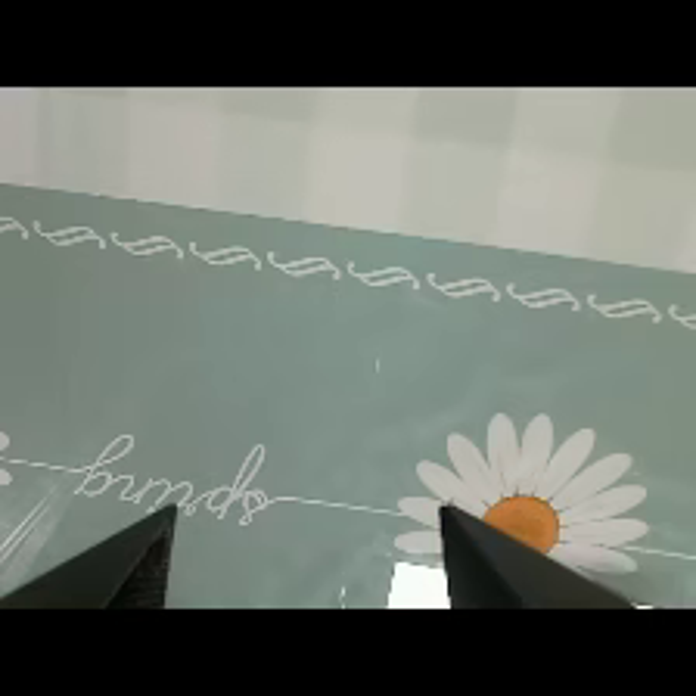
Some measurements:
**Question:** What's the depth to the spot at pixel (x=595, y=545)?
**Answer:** 13.9 inches

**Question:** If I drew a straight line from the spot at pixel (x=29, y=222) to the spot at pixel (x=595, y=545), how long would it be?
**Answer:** 12.2 inches

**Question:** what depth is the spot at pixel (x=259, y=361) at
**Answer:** 13.2 inches

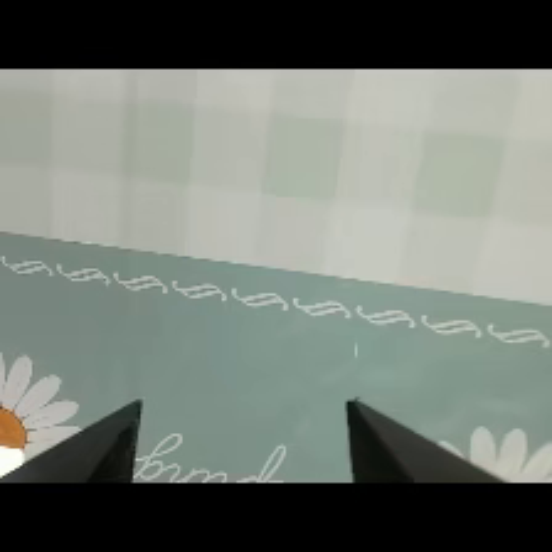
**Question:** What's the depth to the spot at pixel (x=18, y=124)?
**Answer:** 12.5 inches

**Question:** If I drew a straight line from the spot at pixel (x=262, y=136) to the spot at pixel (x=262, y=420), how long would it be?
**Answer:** 6.5 inches

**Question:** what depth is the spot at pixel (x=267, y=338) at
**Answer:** 13.0 inches

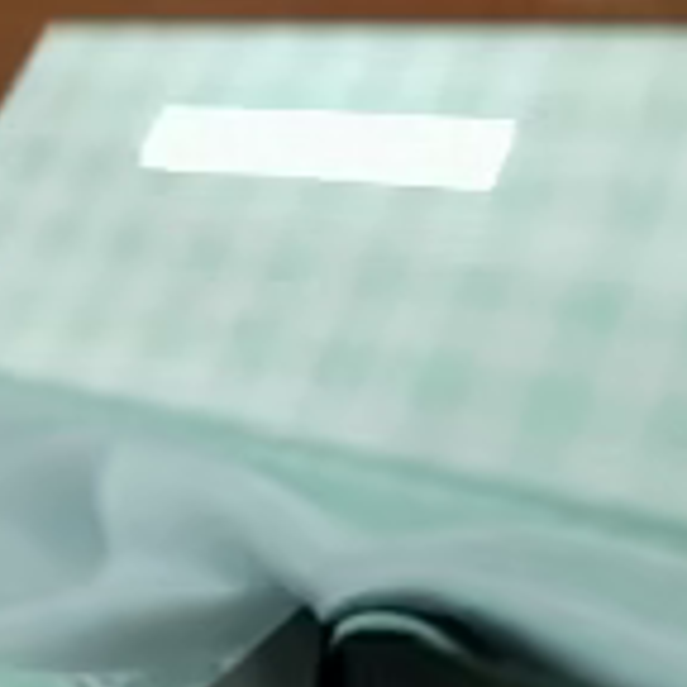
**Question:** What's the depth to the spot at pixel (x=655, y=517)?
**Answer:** 24.1 inches

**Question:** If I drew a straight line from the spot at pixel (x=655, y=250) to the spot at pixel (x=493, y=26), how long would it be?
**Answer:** 9.8 inches

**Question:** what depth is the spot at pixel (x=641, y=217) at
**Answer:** 28.2 inches

